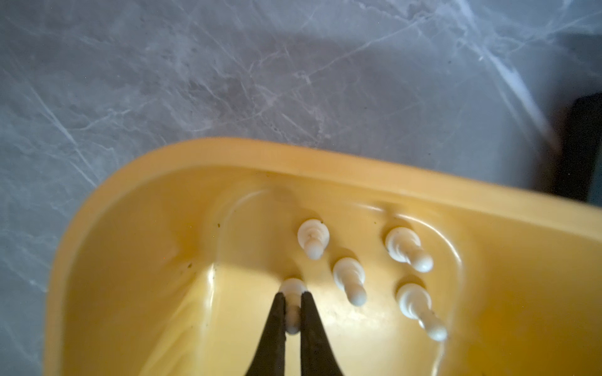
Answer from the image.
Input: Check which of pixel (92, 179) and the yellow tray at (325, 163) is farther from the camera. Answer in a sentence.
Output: Between pixel (92, 179) and the yellow tray at (325, 163), the one lying at greater depth is pixel (92, 179).
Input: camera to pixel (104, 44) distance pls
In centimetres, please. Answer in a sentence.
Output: From the lens, pixel (104, 44) is about 11.4 centimetres away.
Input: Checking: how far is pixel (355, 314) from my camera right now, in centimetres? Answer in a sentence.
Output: The estimated depth of pixel (355, 314) from the camera is 11.2 centimetres.
